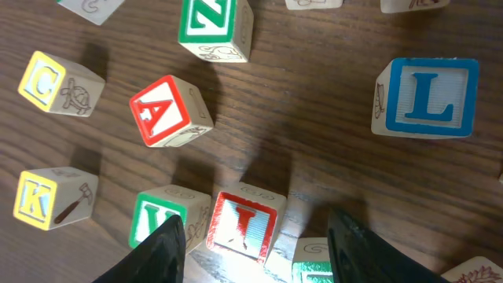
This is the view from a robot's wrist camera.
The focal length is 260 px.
[request] Compute the displacement from the fingertips to the yellow-lettered cube at [60, 86] in the end-effector frame.
(1) right by 113 mm, then up by 38 mm, then forward by 78 mm (2) right by 113 mm, then down by 38 mm, then forward by 78 mm (3) left by 113 mm, then up by 38 mm, then forward by 78 mm (4) left by 113 mm, then down by 38 mm, then forward by 78 mm
[reply] 3
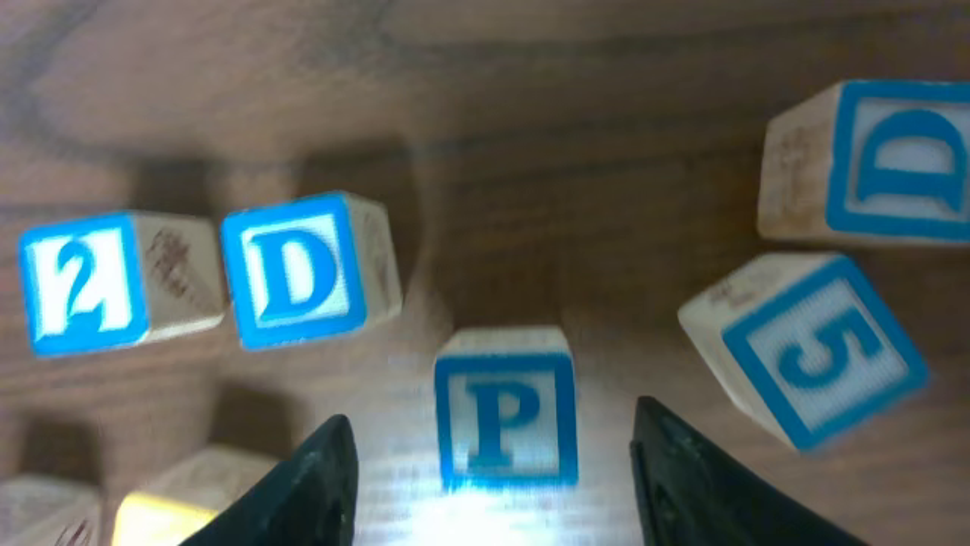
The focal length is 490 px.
[request] Compute the displacement from the fingertips to the cube at [796, 334] in the end-effector frame.
(1) left by 63 mm, then up by 19 mm, then forward by 12 mm (2) right by 63 mm, then up by 19 mm, then forward by 12 mm
[reply] 2
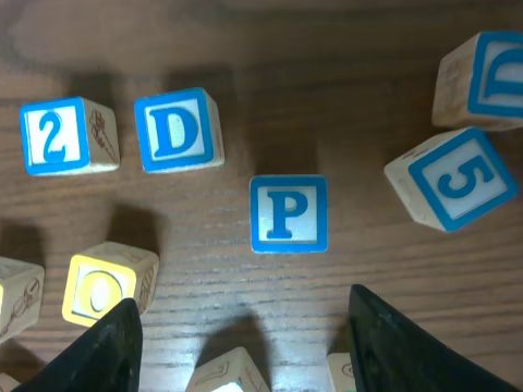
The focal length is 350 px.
[request] Compute the displacement from the fingertips to the blue-faced block at [287, 196] in the end-effector frame.
(1) right by 20 mm, then up by 13 mm, then forward by 53 mm (2) left by 20 mm, then up by 13 mm, then forward by 53 mm
[reply] 1
